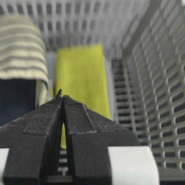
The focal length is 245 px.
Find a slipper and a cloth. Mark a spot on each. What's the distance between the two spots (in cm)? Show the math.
Slipper: pixel (10, 58), depth ≈ 35.6 cm
Cloth: pixel (82, 77), depth ≈ 37.6 cm
Gap across the image ≈ 10.7 cm
Depth gap = 37.6 − 35.6 = 2.0 cm
Straight-line distance = √(gap across the image² + depth gap²) = √(10.7² + 2.0²) = 10.9 cm
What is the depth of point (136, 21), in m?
0.444
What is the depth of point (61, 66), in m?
0.388
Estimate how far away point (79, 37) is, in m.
0.474
